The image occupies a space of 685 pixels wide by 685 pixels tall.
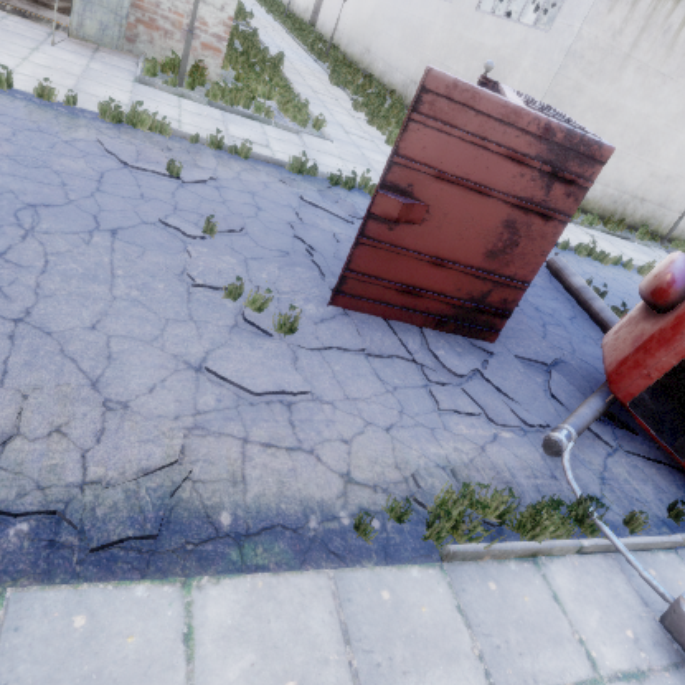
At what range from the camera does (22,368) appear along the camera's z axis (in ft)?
14.6

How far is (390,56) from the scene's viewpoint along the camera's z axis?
2788 centimetres

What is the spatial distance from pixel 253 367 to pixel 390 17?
98.0 ft

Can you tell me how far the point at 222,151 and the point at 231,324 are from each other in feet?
19.5

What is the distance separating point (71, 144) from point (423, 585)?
8000 millimetres

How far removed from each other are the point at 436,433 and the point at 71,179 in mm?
5951

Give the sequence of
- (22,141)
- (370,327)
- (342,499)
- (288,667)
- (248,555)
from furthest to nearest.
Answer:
(22,141), (370,327), (342,499), (248,555), (288,667)

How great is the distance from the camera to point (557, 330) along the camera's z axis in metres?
9.31

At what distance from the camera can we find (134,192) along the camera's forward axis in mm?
7686

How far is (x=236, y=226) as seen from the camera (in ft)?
25.7

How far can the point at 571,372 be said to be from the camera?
26.8 ft

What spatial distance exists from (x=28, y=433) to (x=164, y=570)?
1446mm

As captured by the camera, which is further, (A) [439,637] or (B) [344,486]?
(B) [344,486]

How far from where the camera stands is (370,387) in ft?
19.5

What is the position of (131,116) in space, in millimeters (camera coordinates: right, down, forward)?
(-3874, -4181, 9696)

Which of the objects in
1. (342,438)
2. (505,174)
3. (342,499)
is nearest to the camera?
(342,499)

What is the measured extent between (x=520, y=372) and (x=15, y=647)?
629cm

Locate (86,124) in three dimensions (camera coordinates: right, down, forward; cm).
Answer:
(-437, -375, 907)

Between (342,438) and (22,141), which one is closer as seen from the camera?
(342,438)

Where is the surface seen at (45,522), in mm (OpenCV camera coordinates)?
(-1892, 1143, 3540)

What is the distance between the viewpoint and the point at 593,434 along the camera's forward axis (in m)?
6.86

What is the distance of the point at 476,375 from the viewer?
701 cm

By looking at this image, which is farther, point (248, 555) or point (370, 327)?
point (370, 327)
